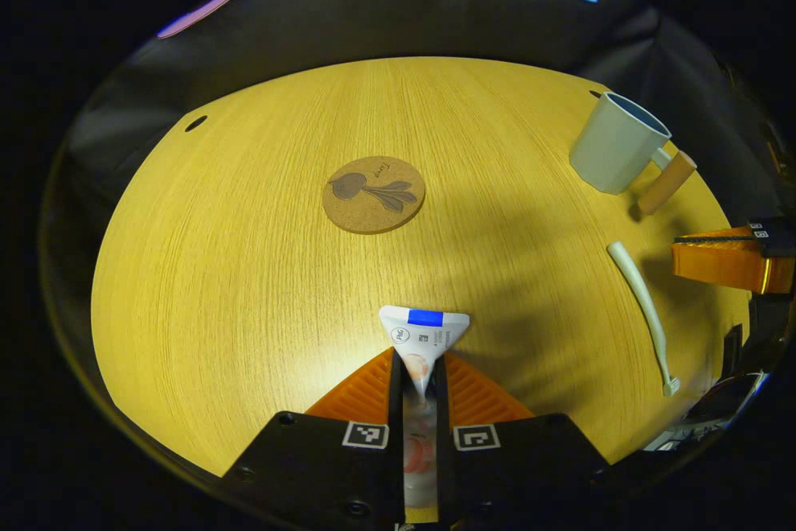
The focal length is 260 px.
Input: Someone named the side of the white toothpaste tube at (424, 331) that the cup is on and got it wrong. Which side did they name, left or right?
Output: Left.
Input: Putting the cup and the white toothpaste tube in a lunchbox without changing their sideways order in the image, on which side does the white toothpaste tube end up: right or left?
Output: Left.
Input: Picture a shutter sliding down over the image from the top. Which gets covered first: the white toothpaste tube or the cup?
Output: The cup.
